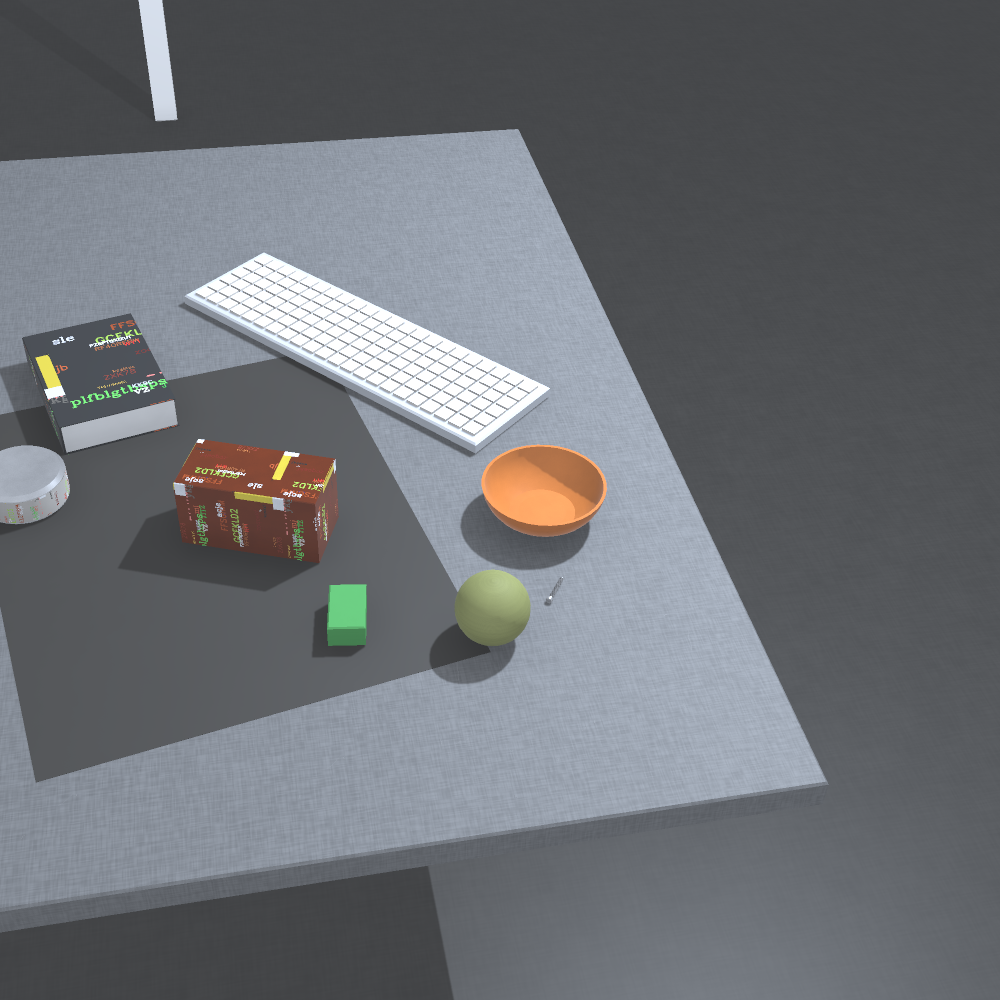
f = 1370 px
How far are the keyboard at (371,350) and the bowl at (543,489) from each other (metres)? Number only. 0.29
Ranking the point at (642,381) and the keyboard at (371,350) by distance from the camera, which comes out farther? point at (642,381)
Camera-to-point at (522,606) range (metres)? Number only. 1.18
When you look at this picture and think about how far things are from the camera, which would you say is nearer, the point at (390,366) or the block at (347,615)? block at (347,615)
